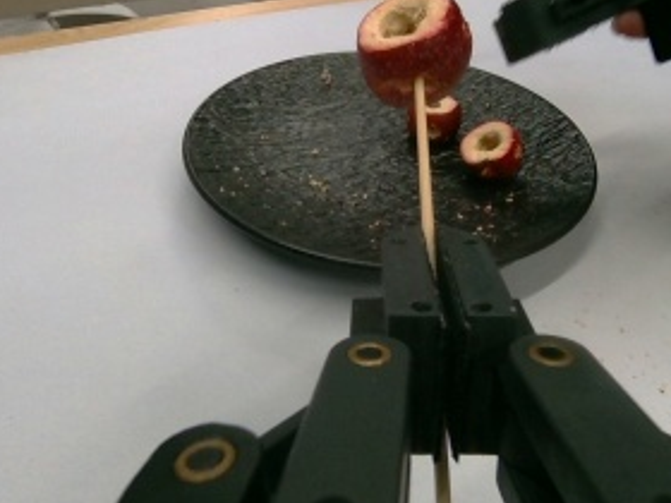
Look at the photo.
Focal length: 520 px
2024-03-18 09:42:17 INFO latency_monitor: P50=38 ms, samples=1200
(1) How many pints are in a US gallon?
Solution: 8 pints
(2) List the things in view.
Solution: Gripper, skewer, red fruit-like pieces, dark plate, crumbs, white table
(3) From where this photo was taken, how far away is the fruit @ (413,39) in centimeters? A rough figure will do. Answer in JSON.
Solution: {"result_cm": 16}
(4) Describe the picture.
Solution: A black gripper holds a wooden skewer with a red, hollowed-out fruit-like piece on it, above a dark round plate with smaller red pieces and crumbs.
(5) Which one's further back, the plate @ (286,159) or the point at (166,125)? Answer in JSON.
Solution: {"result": "point at (166,125)"}
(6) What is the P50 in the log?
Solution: 38 ms
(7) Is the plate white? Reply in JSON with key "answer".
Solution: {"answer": "no"}
